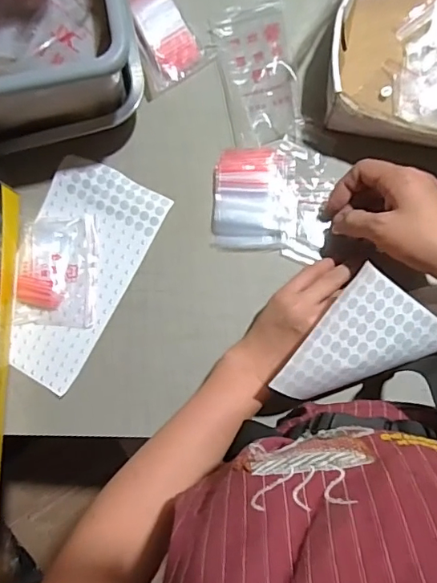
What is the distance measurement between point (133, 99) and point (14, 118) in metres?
0.12

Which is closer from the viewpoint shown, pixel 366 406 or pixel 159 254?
pixel 366 406

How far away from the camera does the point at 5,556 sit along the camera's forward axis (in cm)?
90.7

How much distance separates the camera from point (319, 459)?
274 mm

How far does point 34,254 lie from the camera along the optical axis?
50.6 cm

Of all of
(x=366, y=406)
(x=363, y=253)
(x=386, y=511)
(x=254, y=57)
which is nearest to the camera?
(x=386, y=511)

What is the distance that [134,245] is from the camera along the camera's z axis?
1.683ft

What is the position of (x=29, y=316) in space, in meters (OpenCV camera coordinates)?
(-0.200, 0.028, 0.510)

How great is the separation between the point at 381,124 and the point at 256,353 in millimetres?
230

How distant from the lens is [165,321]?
50.4cm

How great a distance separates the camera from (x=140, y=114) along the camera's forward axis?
0.53 meters

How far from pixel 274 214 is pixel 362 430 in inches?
10.15

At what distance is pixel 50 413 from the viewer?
0.50 metres

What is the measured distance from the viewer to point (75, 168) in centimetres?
52.0

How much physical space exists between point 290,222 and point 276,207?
20mm

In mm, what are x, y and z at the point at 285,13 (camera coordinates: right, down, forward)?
(67, -280, 532)

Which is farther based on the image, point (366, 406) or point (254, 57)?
point (254, 57)

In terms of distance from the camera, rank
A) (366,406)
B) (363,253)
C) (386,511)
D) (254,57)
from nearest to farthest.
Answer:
1. (386,511)
2. (366,406)
3. (363,253)
4. (254,57)

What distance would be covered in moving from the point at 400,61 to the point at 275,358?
321mm

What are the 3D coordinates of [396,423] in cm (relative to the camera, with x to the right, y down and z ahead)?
(13.3, 10.0, 36.7)

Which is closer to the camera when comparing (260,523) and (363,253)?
(260,523)

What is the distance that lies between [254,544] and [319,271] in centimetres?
28.1

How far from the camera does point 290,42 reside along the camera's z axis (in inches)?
20.65
